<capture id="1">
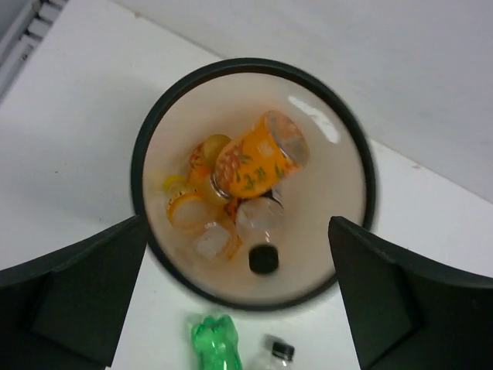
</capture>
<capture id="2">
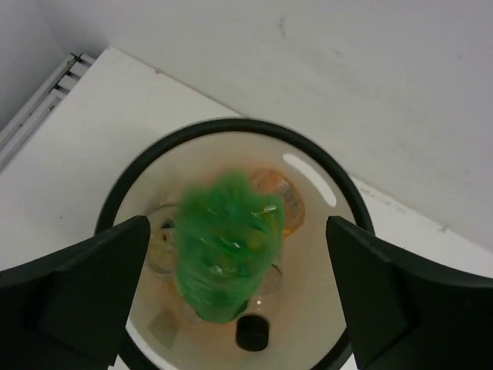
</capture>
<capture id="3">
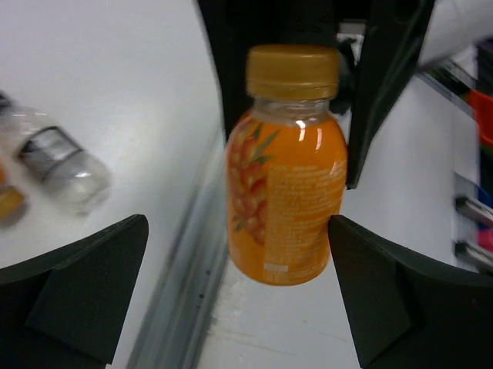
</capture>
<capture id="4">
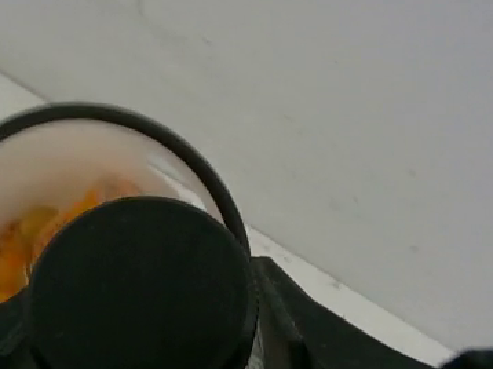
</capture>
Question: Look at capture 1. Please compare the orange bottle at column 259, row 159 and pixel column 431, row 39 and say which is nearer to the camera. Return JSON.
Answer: {"estimate": "orange bottle at column 259, row 159"}

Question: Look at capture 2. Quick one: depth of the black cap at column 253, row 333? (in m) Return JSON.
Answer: {"estimate_m": 0.213}

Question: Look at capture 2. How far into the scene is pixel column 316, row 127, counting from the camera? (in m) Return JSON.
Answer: {"estimate_m": 0.444}

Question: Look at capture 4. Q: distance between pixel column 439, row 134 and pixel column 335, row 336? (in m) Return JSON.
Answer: {"estimate_m": 0.441}

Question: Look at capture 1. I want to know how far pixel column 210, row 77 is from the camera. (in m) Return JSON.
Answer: {"estimate_m": 0.221}

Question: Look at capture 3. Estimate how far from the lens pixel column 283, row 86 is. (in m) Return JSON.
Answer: {"estimate_m": 0.131}

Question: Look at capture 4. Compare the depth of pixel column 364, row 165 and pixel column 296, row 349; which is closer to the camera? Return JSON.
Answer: {"estimate": "pixel column 296, row 349"}

